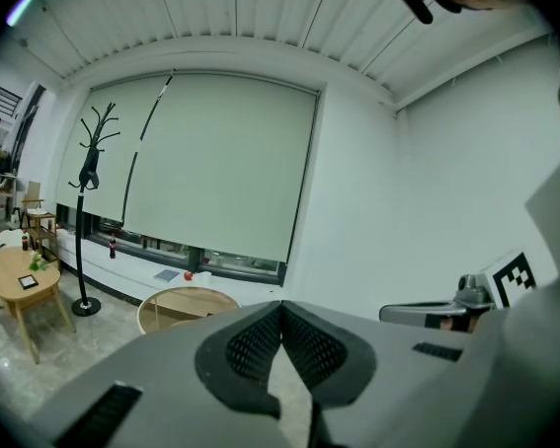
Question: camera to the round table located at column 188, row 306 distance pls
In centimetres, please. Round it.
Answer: 91 centimetres

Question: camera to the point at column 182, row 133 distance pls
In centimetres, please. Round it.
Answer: 118 centimetres

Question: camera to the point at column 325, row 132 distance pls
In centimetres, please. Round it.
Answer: 121 centimetres

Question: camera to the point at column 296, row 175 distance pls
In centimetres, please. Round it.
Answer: 139 centimetres

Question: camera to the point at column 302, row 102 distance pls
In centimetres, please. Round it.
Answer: 137 centimetres

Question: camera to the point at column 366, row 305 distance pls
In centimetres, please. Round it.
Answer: 136 centimetres

